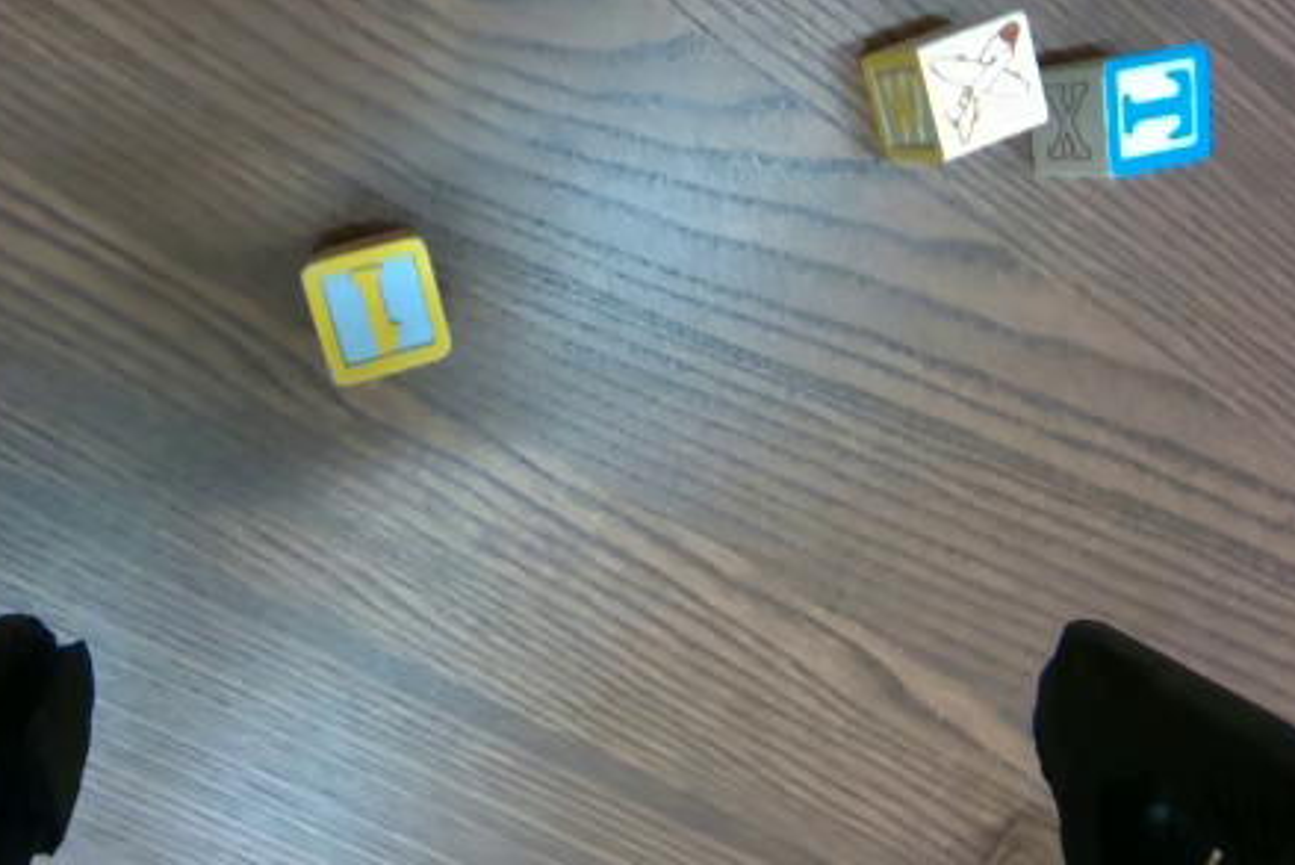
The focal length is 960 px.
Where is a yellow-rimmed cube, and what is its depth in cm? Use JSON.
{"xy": [370, 287], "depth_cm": 22.5}
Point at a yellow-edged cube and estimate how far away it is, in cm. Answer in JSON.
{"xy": [954, 84], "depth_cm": 23.8}
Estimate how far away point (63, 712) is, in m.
0.097
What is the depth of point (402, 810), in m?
0.285
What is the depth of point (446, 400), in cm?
26.4
